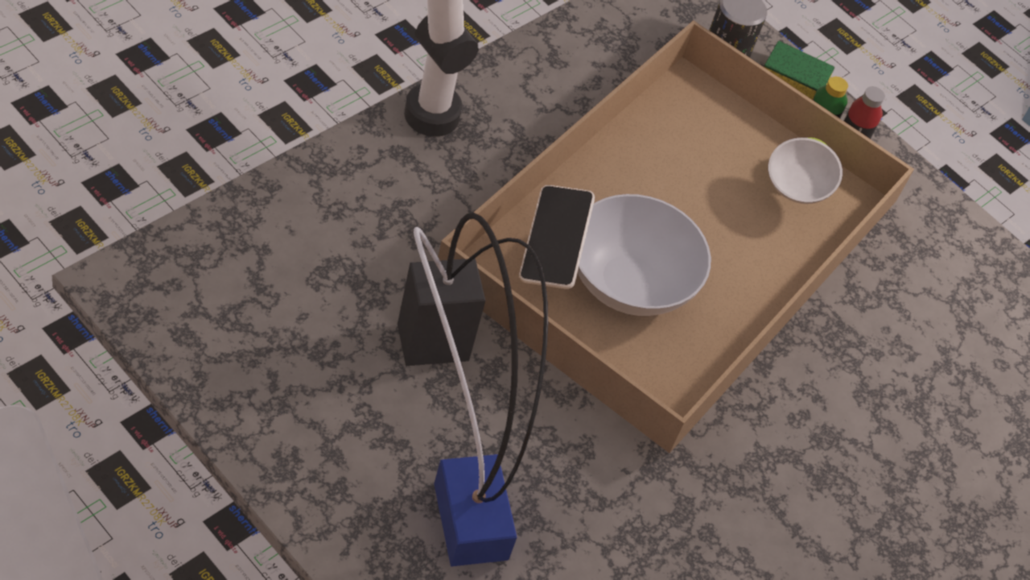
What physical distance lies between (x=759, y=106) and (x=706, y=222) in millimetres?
253

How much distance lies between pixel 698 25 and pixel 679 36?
0.141 feet

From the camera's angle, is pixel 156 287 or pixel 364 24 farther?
pixel 364 24

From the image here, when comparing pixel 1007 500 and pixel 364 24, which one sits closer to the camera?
pixel 1007 500

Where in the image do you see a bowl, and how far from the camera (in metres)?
[805, 171], 2.452 metres

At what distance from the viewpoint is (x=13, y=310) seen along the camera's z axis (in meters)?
3.168

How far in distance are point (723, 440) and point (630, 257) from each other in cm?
30.3

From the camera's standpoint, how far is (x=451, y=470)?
6.744 feet

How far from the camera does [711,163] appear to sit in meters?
2.504

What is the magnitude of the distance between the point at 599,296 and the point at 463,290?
224 millimetres

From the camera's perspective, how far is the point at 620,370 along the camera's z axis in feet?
7.408

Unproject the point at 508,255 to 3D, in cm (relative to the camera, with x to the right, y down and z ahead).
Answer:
(-0.8, -4.7, 233.9)

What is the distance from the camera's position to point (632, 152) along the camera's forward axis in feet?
8.171

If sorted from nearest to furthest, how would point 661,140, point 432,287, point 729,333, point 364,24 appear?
1. point 432,287
2. point 729,333
3. point 661,140
4. point 364,24

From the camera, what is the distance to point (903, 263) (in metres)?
2.460

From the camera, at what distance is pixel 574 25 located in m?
2.628

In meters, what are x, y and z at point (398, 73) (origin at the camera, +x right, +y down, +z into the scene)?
(-0.252, -0.468, 3.685)

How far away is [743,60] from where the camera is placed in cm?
254.9
